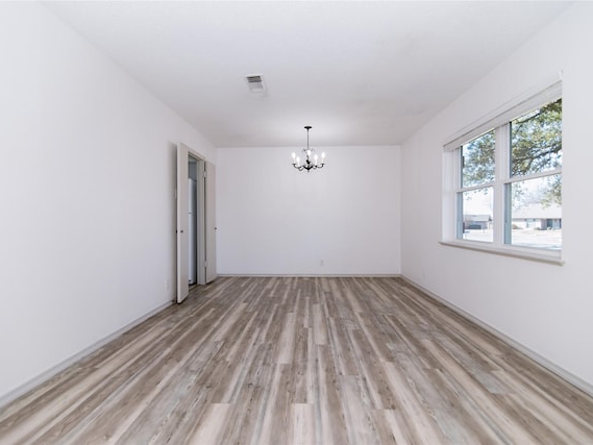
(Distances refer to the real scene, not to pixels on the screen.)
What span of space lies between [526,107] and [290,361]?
2.89m

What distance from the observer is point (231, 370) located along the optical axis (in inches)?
89.2

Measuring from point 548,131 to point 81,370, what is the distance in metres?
4.09

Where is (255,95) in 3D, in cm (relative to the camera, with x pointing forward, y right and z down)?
(361, -48, -150)

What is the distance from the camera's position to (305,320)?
3.44m

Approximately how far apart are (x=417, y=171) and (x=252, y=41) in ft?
12.0

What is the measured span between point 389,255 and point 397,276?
0.44 m

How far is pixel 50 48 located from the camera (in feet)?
7.24

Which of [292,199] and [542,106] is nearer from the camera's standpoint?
[542,106]

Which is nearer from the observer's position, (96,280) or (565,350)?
(565,350)

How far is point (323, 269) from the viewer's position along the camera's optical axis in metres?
6.22

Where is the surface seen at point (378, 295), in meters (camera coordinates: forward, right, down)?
(4.60, 1.23, 1.09)

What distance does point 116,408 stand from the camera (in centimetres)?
181

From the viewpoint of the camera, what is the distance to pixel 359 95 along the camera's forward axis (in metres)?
3.63

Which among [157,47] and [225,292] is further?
[225,292]

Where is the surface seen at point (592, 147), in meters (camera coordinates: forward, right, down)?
(1.98, 1.91, -0.48)

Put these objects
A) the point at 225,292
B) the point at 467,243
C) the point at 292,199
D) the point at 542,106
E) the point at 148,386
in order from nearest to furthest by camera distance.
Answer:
the point at 148,386 < the point at 542,106 < the point at 467,243 < the point at 225,292 < the point at 292,199

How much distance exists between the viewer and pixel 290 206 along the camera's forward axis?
6.24 meters

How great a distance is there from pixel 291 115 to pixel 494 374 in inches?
144

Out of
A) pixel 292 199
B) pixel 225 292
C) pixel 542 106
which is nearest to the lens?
pixel 542 106

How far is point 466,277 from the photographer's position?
354cm

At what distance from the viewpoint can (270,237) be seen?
627 cm

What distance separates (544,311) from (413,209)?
3200 mm
